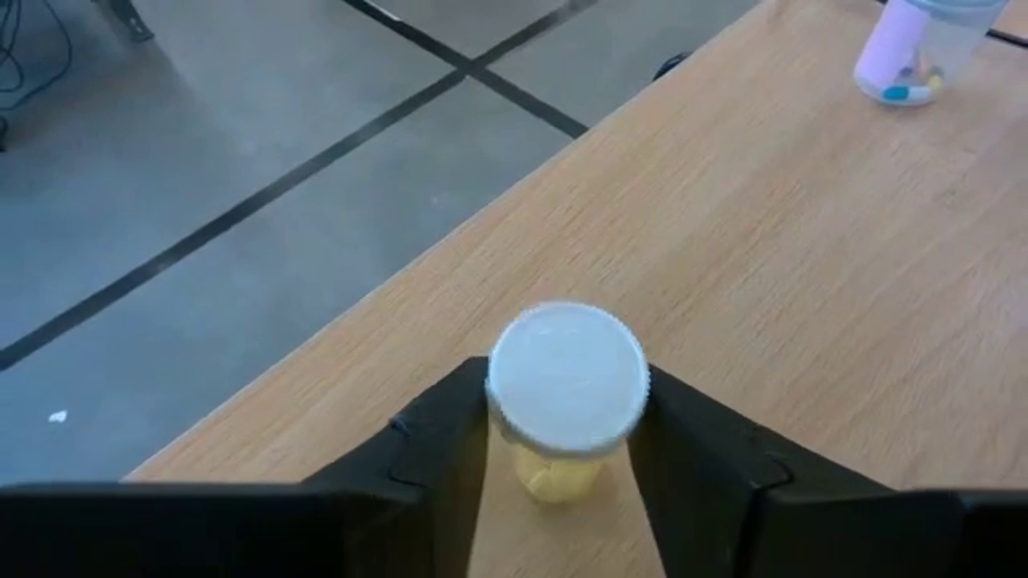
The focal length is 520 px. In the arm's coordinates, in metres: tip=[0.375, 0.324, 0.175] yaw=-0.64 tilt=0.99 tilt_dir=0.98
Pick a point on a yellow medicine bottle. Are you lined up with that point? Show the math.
Yellow medicine bottle: at (566, 403)
Where the gripper would land if lowered vertically: (565, 384)
Offset right in the picture ≈ -0.001 m
Offset up in the picture ≈ -0.014 m
Picture right, in the arm's axes = (cos(yaw), sin(yaw)) = (cos(-0.64), sin(-0.64)) = (0.802, -0.597)
Picture up, in the arm's axes = (-sin(yaw), cos(yaw)) = (0.597, 0.802)
Move = offset right × picture right + offset up × picture up = -0.001 × (0.802, -0.597) + (-0.014) × (0.597, 0.802) = (-0.009, -0.011) m
New position = tip + move = (0.375, 0.324) + (-0.009, -0.011) = (0.366, 0.313) m
Length of the move = √((-0.009)² + (-0.011)²) = 0.014 m
Lined up (within 0.02 m)? 0.014 < 0.02, so yes
